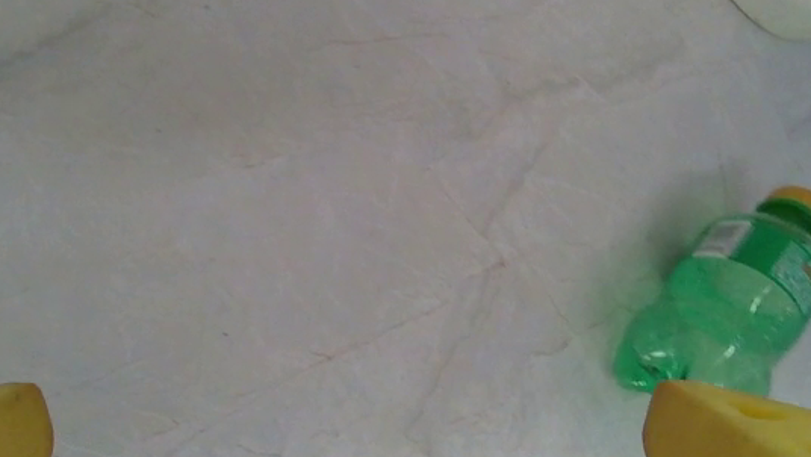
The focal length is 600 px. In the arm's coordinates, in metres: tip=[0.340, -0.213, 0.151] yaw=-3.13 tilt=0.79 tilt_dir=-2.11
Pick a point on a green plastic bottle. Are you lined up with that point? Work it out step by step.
Green plastic bottle: pixel (736, 303)
Where the gripper would land if it went straight down: (169, 357)
Error right in the image ~ 0.244 m
Error up in the image ~ 0.017 m
Image right, in the arm's axes = (cos(yaw), sin(yaw)) = (cos(-3.13), sin(-3.13)) = (-1.000, -0.012)
Image up, in the arm's axes = (-sin(yaw), cos(yaw)) = (0.012, -1.000)
Move = error right * image right + error up * image up = 0.244 * (-1.000, -0.012) + 0.017 * (0.012, -1.000) = (-0.244, -0.020) m
New position = tip + move = (0.340, -0.213) + (-0.244, -0.020) = (0.096, -0.233) m
Length of the move = sqrt((-0.244)**2 + (-0.020)**2) = 0.245 m
Lined up (within 0.02 m)? 0.245 >= 0.02, so no
